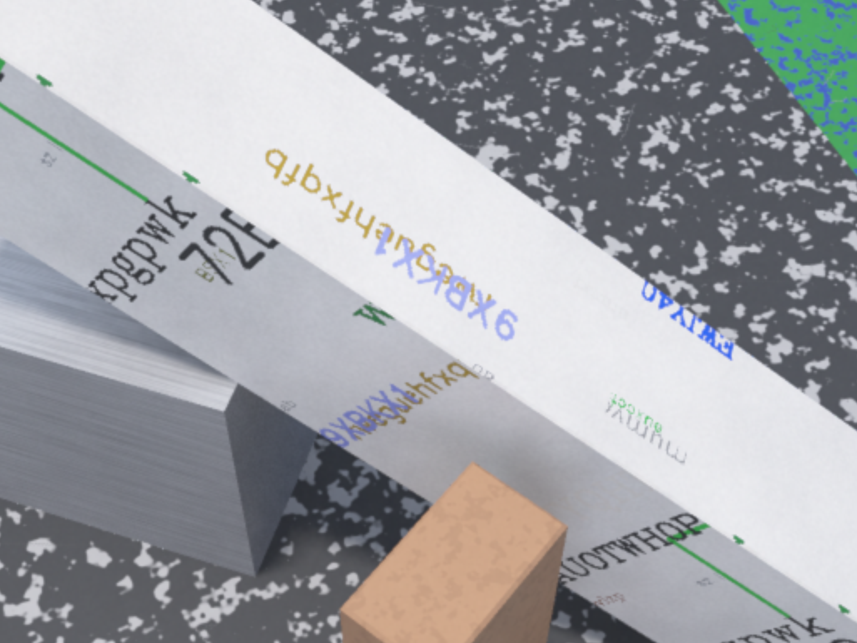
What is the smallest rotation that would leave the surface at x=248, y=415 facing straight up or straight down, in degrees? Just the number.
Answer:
90
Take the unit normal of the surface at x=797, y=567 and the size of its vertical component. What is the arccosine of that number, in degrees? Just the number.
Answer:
32
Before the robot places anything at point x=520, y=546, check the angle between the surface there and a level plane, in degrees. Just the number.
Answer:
0
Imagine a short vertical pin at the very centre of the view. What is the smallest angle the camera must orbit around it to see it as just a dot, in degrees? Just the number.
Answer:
36
